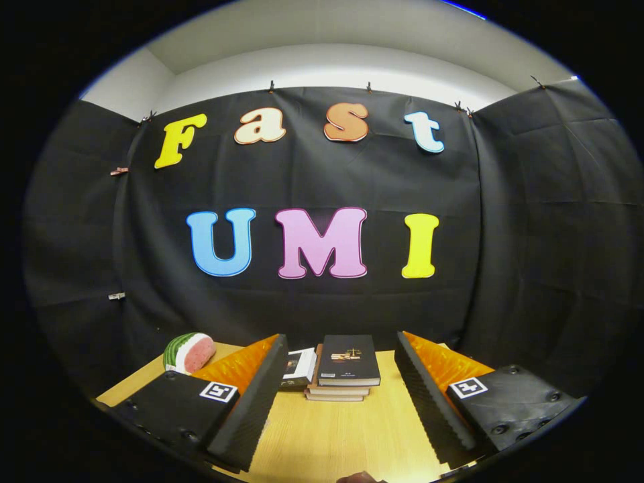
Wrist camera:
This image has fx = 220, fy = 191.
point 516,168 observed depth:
652 mm
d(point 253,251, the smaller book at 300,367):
541 mm
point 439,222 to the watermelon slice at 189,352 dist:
1136 mm
